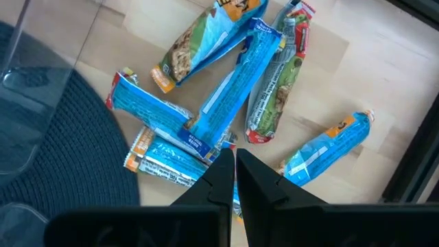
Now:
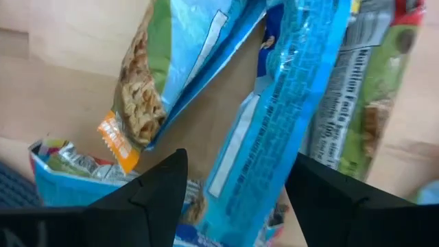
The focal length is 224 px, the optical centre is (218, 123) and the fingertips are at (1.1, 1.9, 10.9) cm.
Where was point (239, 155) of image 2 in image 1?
[221, 94]
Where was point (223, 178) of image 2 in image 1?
[211, 104]
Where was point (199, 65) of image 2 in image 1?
[210, 52]
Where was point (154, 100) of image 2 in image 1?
[188, 61]
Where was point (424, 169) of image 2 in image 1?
[307, 133]
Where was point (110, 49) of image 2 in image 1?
[165, 34]
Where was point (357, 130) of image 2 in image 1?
[274, 97]
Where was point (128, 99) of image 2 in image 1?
[175, 58]
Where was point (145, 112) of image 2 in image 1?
[182, 66]
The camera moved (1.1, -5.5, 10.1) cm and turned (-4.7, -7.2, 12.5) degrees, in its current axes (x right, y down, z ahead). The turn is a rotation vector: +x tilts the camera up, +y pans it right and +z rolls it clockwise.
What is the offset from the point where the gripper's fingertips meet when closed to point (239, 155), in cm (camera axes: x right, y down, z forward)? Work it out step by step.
Same point in image 1: (221, 94)
Lens distortion: small
With the camera's turn undone = (221, 94) rotated by (4.7, 7.2, -12.5) degrees = (241, 72)
Disparity in y = 72 - 155 = -83 px
Pixels from centre = 72 - 123 = -51 px
Depth = (focal length × move down - pixels from centre × move ahead) / disparity = (224 × (-5.5) - (-51) × 10.1) / (-83) = (-1232 - (-515.1)) / (-83) = -716.9 / (-83) = 8.6 cm
Right of the camera = (x - centre x) × depth / focal length = (239 - 218) × 8.6 / 224 = 0.8 cm
Down from the camera = (y - centre y) × depth / focal length = (155 - 123) × 8.6 / 224 = 1.2 cm
From the fingertips = (right, down, depth) - fingertips = (0.8, 1.2, 8.6) - (1.1, 1.9, 10.9) = (-0.3, -0.7, -2.3) cm
Between the fingers? maybe
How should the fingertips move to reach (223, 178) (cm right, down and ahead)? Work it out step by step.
Same point in image 1: (211, 104)
Lens distortion: small
With the camera's turn undone = (211, 104) rotated by (4.7, 7.2, -12.5) degrees = (233, 84)
Disparity in y = 84 - 178 = -94 px
Pixels from centre = 84 - 123 = -39 px
Depth = (focal length × move down - pixels from centre × move ahead) / disparity = (224 × (-5.5) - (-39) × 10.1) / (-94) = (-1232 - (-393.9)) / (-94) = -838.1 / (-94) = 8.9 cm
Right of the camera = (x - centre x) × depth / focal length = (223 - 218) × 8.9 / 224 = 0.2 cm
Down from the camera = (y - centre y) × depth / focal length = (178 - 123) × 8.9 / 224 = 2.2 cm
From the fingertips = (right, down, depth) - fingertips = (0.2, 2.2, 8.9) - (1.1, 1.9, 10.9) = (-0.9, 0.3, -2.0) cm
Between the fingers? yes
